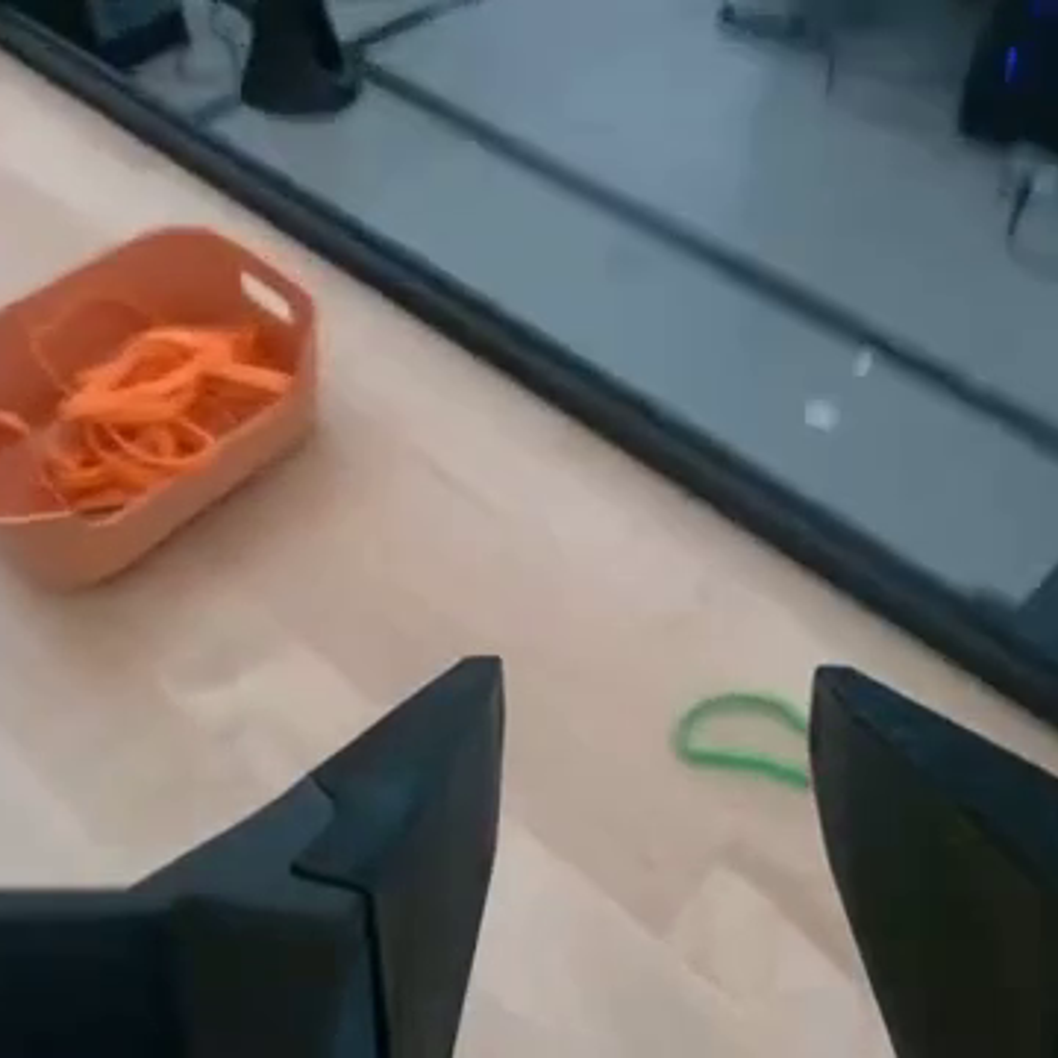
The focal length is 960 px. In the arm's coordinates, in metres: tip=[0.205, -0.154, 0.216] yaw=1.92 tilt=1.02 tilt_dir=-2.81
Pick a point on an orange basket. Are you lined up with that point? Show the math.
Orange basket: pixel (180, 274)
Where the gripper would land if it went straight down: (591, 1055)
Gap right in the picture ≈ -0.181 m
Gap up in the picture ≈ 0.290 m
Picture right, in the arm's axes = (cos(yaw), sin(yaw)) = (cos(1.92), sin(1.92)) = (-0.342, 0.940)
Picture up, in the arm's axes = (-sin(yaw), cos(yaw)) = (-0.940, -0.342)
Move = gap right × picture right + gap up × picture up = -0.181 × (-0.342, 0.940) + 0.290 × (-0.940, -0.342) = (-0.211, -0.269) m
New position = tip + move = (0.205, -0.154) + (-0.211, -0.269) = (-0.006, -0.423) m
Length of the move = √((-0.211)² + (-0.269)²) = 0.342 m
Lined up (within 0.02 m)? 0.342 ≥ 0.02, so no
